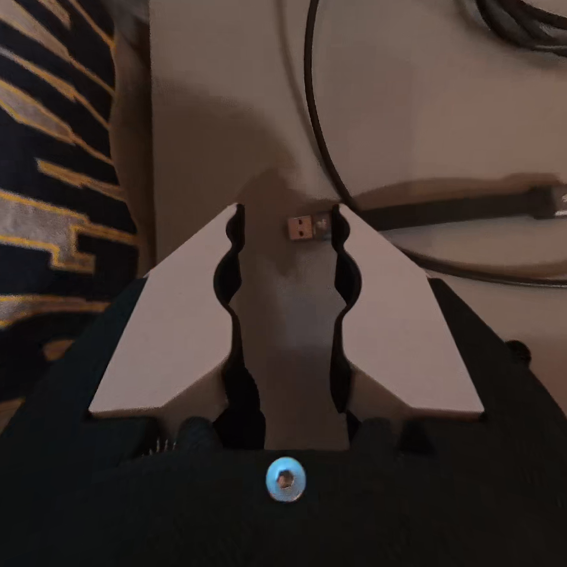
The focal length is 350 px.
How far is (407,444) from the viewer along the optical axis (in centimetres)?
7.0

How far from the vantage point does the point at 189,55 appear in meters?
0.20

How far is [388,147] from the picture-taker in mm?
177

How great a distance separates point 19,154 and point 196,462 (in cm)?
16.3

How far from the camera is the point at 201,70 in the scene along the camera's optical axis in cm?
19.3

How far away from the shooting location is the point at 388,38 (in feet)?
0.59

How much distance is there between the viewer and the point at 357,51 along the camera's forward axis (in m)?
0.18

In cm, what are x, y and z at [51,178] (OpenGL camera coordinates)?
(-11.1, 5.2, -16.3)

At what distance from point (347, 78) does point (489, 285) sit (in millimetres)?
133

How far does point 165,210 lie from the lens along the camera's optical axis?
19.1 centimetres

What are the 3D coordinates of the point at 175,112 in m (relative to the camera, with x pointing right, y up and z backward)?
(-0.064, 0.102, -0.193)

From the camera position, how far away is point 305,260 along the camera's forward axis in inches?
7.09

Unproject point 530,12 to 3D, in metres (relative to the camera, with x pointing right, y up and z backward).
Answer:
(0.129, 0.142, -0.162)

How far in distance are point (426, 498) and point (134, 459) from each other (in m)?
0.04

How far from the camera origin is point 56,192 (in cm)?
16.5

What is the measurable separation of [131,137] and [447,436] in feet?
0.74

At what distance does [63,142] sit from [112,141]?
0.04 m

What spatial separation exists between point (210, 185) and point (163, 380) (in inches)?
5.48
